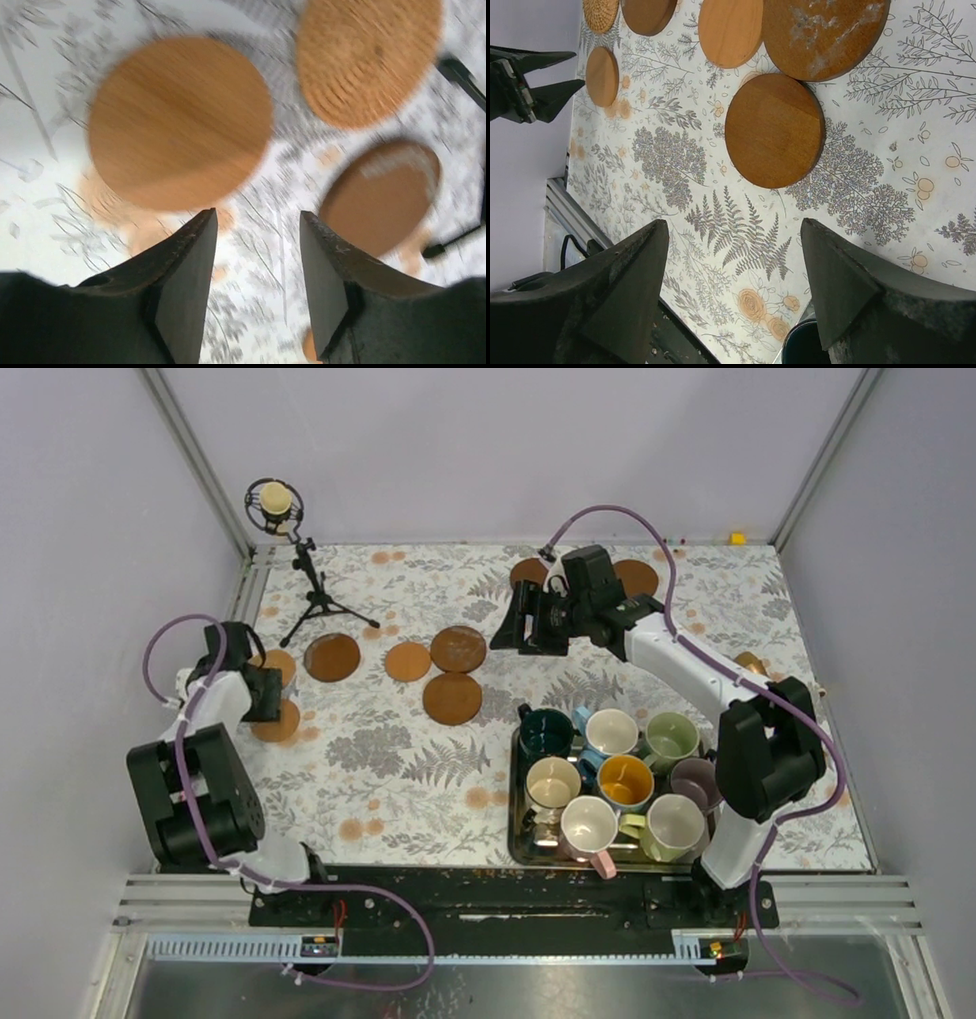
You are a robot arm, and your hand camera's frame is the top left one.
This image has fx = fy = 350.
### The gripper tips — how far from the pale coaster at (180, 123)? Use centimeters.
5.7 cm in a straight line.

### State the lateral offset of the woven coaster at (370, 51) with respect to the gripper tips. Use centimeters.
I'd say 6.2 cm right.

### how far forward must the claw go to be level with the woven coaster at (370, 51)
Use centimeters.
About 9.2 cm along the axis.

